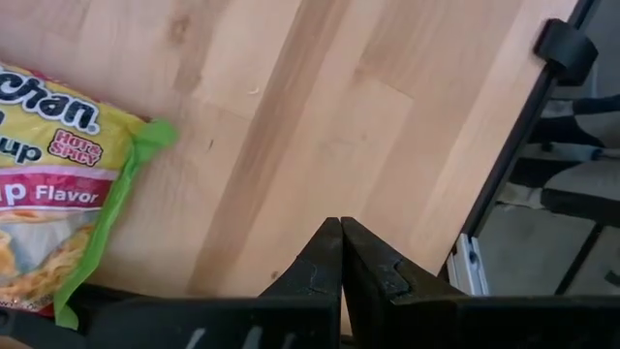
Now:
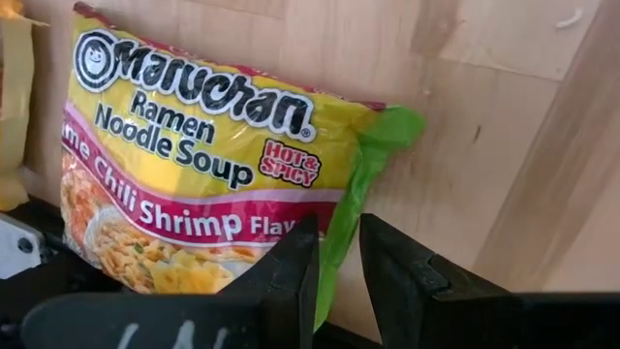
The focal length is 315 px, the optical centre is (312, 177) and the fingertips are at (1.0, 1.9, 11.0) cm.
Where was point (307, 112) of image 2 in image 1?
[94, 115]
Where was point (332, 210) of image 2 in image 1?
[109, 185]
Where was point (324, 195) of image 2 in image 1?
[103, 174]
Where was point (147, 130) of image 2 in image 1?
out of view
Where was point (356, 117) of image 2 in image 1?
[131, 124]
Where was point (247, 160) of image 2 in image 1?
[37, 142]
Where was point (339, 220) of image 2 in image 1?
[114, 193]
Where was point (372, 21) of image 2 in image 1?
[147, 65]
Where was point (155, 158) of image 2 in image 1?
out of view
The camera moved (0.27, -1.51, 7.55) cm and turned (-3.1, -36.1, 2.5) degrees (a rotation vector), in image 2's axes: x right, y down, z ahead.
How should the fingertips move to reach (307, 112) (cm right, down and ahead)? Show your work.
Same point in image 1: (94, 115)
Lens distortion: small, but there's too little parallax to triangulate reliably
Estimated depth ≈ 9.2 cm
Right of the camera = (x − centre x) × depth ÷ focal length = (307 − 312) × 9.2 ÷ 315 = -0.1 cm
Down from the camera = (y − centre y) × depth ÷ focal length = (112 − 177) × 9.2 ÷ 315 = -1.9 cm
Offset = (right, down, depth) − fingertips = (-0.1, -1.9, 9.2) − (1.0, 1.9, 11.0) = (-1.1, -3.8, -1.8) cm
Between the fingers? no
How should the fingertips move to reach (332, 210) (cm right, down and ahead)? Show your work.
Same point in image 1: (109, 185)
Lens distortion: small
With the camera's turn undone = (109, 185) rotated by (3.1, 36.1, -2.5) degrees = (330, 171)
Disparity in y = 171 − 210 = -39 px
Pixels from centre = 171 − 177 = -6 px
Depth = (focal length × move down − pixels from centre × move ahead) ÷ disparity = (315 × (-1.51) − (-6) × 7.55) ÷ (-39) = (-475.65 − (-45.3)) ÷ (-39) = -430.35 ÷ (-39) = 11.0 cm
Right of the camera = (x − centre x) × depth ÷ focal length = (332 − 312) × 11.0 ÷ 315 = 0.7 cm
Down from the camera = (y − centre y) × depth ÷ focal length = (210 − 177) × 11.0 ÷ 315 = 1.2 cm
Offset = (right, down, depth) − fingertips = (0.7, 1.2, 11.0) − (1.0, 1.9, 11.0) = (-0.3, -0.7, 0.0) cm
Between the fingers? yes
